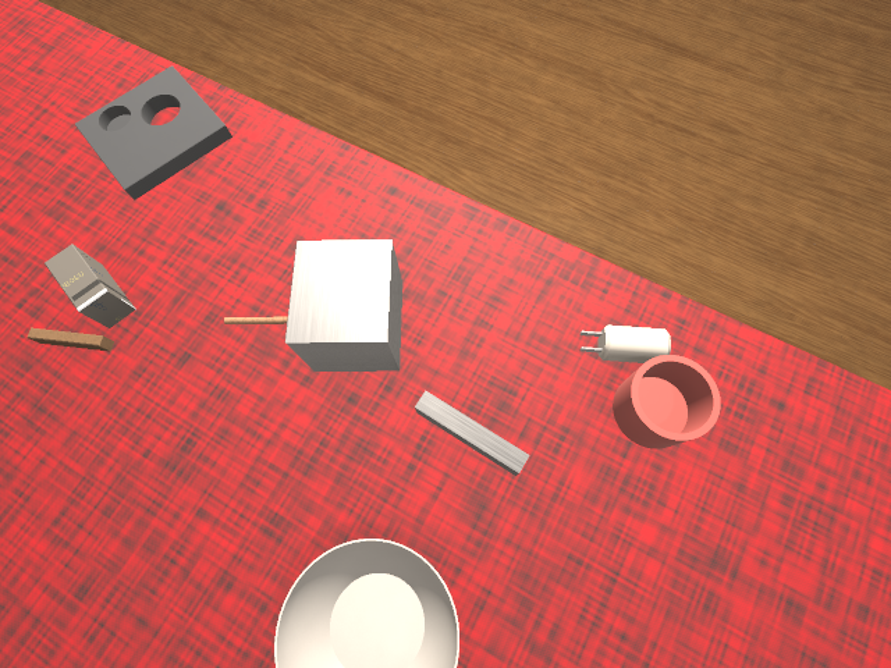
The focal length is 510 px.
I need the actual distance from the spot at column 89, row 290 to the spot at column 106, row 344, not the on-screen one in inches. 1.7 in
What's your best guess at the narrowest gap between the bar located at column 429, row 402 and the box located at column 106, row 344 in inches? 9.8 in
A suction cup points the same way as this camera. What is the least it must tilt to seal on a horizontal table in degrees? 20 degrees
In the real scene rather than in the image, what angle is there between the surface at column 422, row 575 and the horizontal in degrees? 59 degrees
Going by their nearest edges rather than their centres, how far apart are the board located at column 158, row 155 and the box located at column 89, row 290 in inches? 2.6 in
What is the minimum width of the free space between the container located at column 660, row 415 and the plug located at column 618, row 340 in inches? 0.2 in
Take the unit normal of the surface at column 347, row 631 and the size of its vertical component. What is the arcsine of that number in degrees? 90 degrees
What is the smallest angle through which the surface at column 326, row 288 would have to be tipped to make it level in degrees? 0 degrees
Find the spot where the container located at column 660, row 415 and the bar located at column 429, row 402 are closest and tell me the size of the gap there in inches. 2.8 in
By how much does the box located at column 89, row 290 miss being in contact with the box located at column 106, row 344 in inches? 0.4 in
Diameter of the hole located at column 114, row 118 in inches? 1.2 in
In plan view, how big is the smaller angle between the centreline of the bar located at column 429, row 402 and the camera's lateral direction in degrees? 33 degrees
